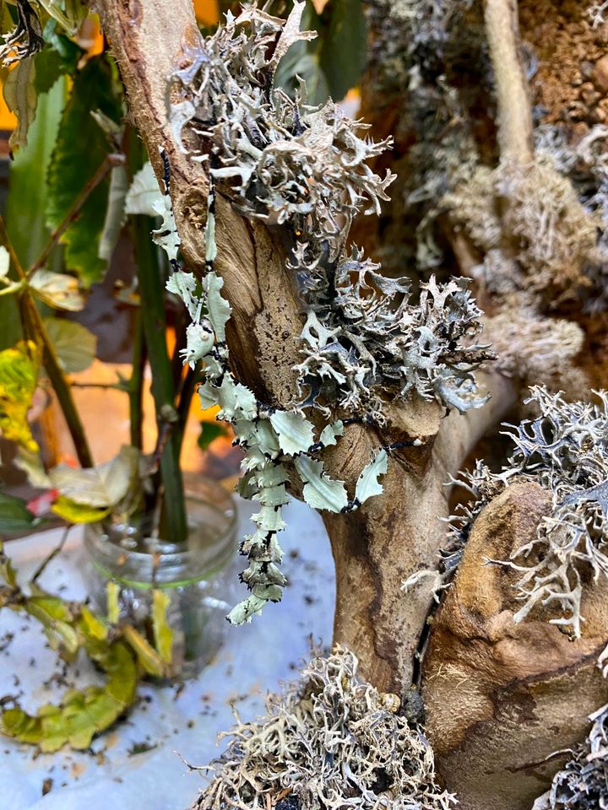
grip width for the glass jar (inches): 3.3
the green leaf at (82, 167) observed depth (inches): 20.6
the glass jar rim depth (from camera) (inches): 21.2
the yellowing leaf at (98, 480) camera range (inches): 20.9
